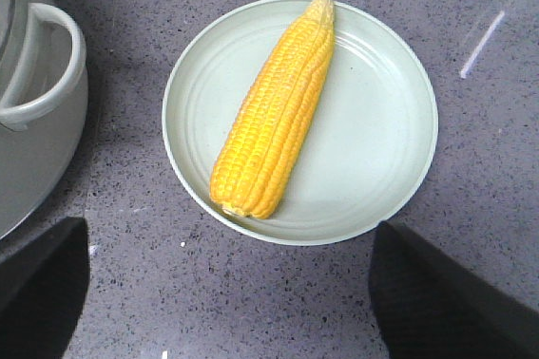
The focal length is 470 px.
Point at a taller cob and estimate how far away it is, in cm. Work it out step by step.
Pixel: (260, 150)
Endpoints: (248, 92), (312, 117)
Apparent size = sqrt((312 - 248)^2 + (117 - 92)^2) = 69 px
Actual size: about 4.7 cm
Distance = focal length * actual size / apparent size = 470 * 4.7 / 69 = 32.0 cm
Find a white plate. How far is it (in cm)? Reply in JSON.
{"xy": [369, 146], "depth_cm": 35.0}
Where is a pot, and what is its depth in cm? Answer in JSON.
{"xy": [3, 148], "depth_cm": 26.7}
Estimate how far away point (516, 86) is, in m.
0.37
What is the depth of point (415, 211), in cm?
34.1
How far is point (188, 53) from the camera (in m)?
0.36
